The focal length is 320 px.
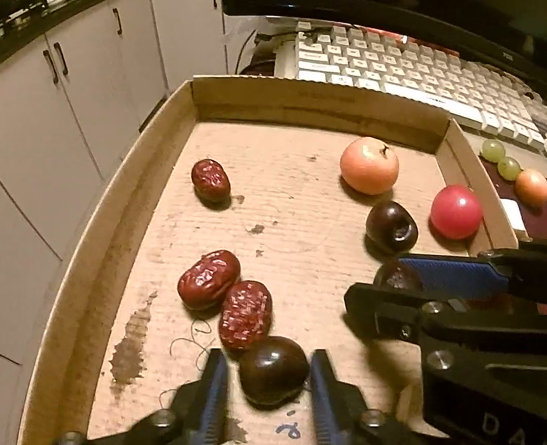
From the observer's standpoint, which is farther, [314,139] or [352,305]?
[314,139]

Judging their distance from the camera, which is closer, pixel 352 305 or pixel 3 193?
pixel 352 305

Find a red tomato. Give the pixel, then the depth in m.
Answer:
[456, 211], 0.157 m

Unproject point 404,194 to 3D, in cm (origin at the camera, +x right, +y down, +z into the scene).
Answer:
(8.5, -2.0, 19.5)

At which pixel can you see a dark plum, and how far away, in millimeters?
(273,369), 102 millimeters

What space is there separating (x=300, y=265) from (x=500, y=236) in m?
0.12

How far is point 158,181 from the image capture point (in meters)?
0.19

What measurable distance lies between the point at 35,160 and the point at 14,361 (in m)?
0.59

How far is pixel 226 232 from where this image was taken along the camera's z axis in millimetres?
167

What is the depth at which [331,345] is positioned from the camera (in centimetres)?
12.9

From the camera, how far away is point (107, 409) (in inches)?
4.17

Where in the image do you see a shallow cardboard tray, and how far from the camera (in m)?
(148, 144), 0.174 m

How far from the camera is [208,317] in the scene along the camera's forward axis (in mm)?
135

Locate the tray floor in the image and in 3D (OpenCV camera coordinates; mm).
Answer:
[291, 429], at (7, 80, 105)

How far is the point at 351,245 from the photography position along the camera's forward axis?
0.17 m

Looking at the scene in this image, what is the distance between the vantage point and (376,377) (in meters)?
0.12

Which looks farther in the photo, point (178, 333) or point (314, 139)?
point (314, 139)

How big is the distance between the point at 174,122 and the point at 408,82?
210 millimetres

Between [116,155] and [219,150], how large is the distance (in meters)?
1.20

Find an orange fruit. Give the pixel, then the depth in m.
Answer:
(369, 165), 0.171 m

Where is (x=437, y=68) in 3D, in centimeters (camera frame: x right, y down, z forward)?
(17.2, -17.2, 28.1)

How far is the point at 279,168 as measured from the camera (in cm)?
20.3
